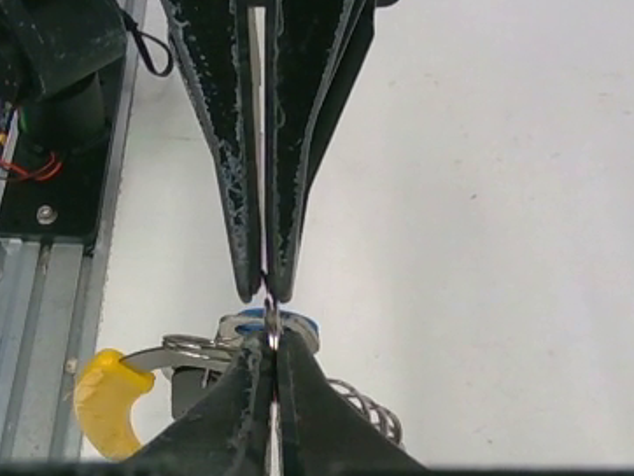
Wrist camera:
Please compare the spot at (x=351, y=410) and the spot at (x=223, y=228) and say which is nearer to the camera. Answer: the spot at (x=351, y=410)
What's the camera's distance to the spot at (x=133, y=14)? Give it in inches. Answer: approx. 23.9 inches
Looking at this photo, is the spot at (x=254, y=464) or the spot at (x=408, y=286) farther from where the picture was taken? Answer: the spot at (x=408, y=286)
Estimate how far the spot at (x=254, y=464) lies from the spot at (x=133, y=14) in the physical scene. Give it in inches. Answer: approx. 23.4 inches
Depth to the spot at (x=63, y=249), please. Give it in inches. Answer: approx. 18.5 inches
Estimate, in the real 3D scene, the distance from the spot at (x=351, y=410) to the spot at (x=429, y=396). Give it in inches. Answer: approx. 14.2 inches
